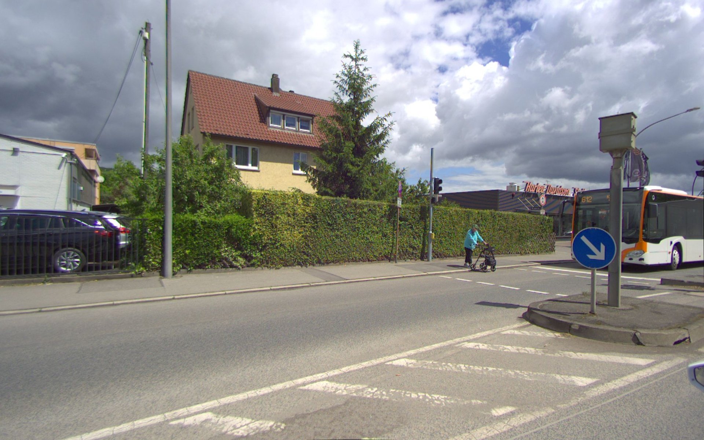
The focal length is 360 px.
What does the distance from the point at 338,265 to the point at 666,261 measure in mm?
12454

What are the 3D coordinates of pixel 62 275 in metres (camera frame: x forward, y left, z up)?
(7.89, 6.38, -1.11)

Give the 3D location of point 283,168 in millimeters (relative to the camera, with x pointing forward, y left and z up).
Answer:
(24402, 4838, 3521)

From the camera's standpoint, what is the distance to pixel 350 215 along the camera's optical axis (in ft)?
40.0

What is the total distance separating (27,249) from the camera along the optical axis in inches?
301

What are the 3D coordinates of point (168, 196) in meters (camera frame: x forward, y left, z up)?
(9.43, 4.88, 0.65)

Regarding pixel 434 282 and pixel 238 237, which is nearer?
pixel 434 282

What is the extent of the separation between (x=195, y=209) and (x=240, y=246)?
1.53m

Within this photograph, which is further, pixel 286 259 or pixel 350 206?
pixel 350 206

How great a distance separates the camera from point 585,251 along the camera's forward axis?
5.44 meters

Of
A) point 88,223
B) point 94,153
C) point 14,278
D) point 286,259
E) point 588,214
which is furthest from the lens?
point 94,153

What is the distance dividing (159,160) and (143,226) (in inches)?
84.9

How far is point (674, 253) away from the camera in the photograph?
1398 cm

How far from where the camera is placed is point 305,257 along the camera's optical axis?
11.3 m

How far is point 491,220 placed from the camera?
16625 mm

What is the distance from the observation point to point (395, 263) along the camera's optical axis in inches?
481

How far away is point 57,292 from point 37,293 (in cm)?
28

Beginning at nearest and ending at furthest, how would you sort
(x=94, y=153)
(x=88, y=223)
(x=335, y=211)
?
(x=88, y=223), (x=335, y=211), (x=94, y=153)

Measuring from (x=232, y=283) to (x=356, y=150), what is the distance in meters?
9.92

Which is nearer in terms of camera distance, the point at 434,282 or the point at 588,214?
the point at 434,282

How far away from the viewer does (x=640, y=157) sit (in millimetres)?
31416

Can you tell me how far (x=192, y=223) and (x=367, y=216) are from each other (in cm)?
564

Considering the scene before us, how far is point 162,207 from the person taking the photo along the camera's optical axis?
880cm
